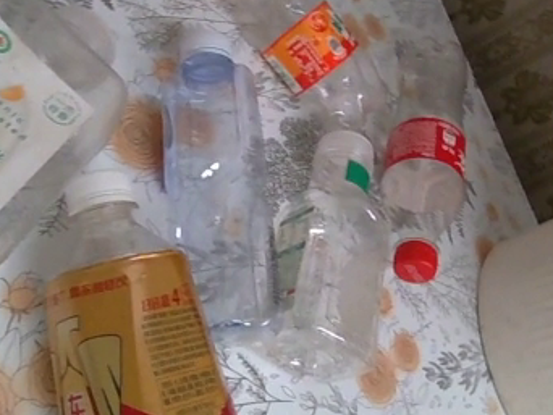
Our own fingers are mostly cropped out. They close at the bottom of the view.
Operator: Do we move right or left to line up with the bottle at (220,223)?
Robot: Left
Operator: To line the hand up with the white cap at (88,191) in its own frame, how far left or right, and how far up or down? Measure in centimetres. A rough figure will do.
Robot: Left 7 cm / down 6 cm
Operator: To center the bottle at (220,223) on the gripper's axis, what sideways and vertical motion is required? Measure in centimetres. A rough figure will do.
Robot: Left 2 cm / down 10 cm
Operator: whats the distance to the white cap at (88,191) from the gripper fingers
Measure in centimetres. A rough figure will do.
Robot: 20 cm
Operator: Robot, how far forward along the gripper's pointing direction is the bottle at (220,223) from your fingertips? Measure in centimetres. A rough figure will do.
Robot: 22 cm
